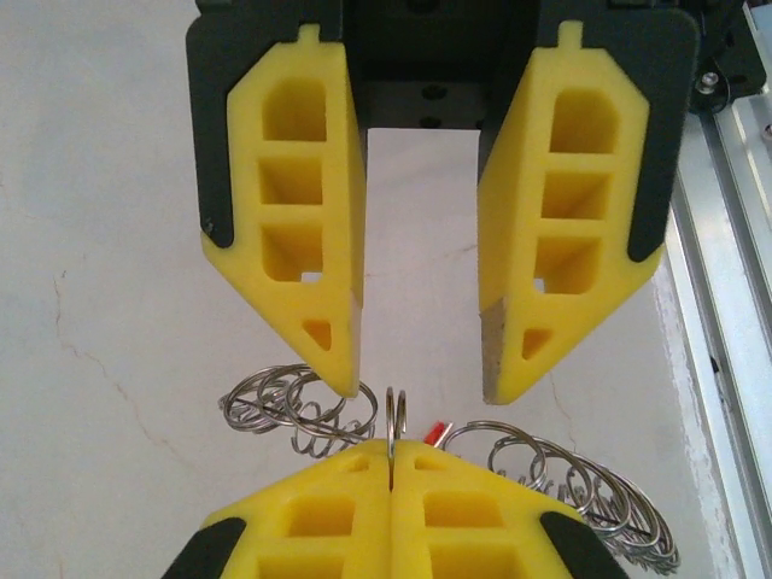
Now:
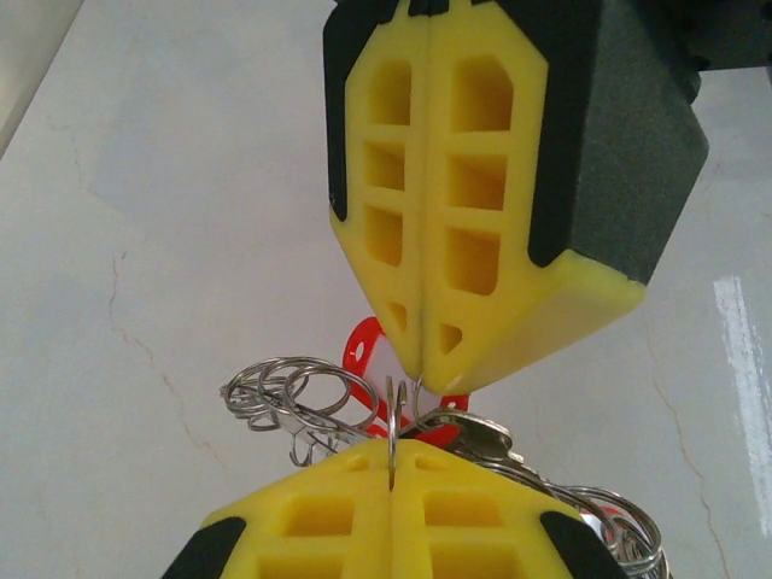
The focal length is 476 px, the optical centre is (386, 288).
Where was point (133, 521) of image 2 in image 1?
[105, 515]
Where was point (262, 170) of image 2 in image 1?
[186, 181]
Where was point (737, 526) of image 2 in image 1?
[592, 451]
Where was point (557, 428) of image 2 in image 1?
[456, 391]
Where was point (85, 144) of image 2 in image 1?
[7, 165]
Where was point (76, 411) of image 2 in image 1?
[38, 426]
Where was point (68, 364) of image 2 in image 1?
[23, 384]
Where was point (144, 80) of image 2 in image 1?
[58, 94]
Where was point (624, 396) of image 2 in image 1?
hidden
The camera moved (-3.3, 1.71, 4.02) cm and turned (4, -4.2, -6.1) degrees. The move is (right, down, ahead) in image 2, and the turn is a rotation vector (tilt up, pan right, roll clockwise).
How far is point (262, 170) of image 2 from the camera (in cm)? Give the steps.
Match in image 1: (186, 181)
Lens distortion: small
Without the rotation = (186, 181) rotated by (-4, 4.2, 6.1) degrees = (238, 200)
Disparity in y = 200 - 170 = 30 px
Pixels from centre = 200 - 288 = -88 px
Depth = (focal length * move down - pixels from centre * move ahead) / disparity = (476 * 1.71 - (-88) * 4.02) / 30 = (813.96 - (-353.76)) / 30 = 1167.72 / 30 = 38.9 cm
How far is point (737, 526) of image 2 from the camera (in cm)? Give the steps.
Match in image 1: (592, 451)
Lens distortion: small
Without the rotation = (592, 451) rotated by (-4, 4.2, 6.1) degrees = (620, 520)
Disparity in x = 620 - 737 = -117 px
Pixels from centre = 620 - 386 = 234 px
Depth = (focal length * move right - pixels from centre * move ahead) / disparity = (476 * (-3.3) - 234 * 4.02) / (-117) = (-1570.8 - 940.68) / (-117) = -2511.48 / (-117) = 21.5 cm
